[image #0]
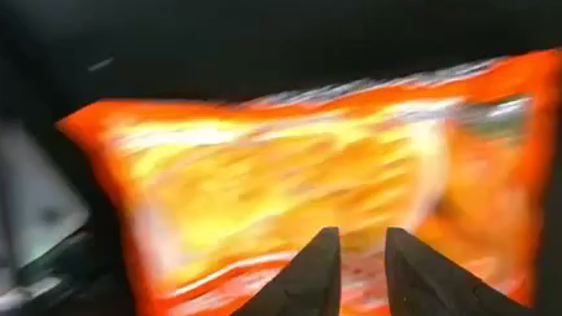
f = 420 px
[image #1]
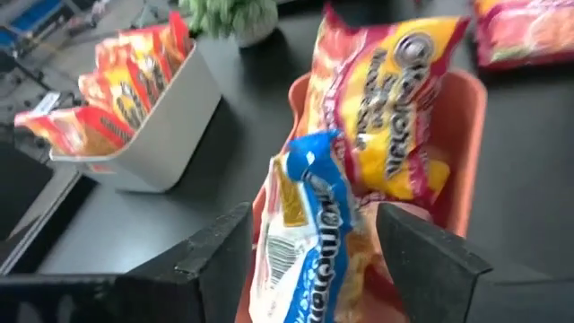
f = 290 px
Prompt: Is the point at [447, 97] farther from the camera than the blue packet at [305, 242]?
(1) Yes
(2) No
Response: 1

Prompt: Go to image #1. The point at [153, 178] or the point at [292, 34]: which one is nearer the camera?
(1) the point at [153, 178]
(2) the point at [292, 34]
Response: 1

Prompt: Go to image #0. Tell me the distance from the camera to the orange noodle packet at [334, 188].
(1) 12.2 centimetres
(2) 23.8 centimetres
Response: 1

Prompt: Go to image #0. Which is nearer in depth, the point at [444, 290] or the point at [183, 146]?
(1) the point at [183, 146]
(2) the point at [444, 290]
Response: 2

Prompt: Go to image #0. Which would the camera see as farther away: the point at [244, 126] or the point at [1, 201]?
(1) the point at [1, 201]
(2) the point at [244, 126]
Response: 1

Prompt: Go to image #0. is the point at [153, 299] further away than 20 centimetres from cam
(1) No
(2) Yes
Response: 1

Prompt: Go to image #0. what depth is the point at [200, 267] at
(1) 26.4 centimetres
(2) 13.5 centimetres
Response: 2

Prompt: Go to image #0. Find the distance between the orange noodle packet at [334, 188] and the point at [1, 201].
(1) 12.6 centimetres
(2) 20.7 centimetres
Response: 1

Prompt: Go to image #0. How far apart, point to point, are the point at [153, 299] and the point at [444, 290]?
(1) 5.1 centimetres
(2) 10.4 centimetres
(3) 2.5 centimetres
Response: 2

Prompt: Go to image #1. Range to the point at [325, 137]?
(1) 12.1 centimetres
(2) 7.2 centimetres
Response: 1

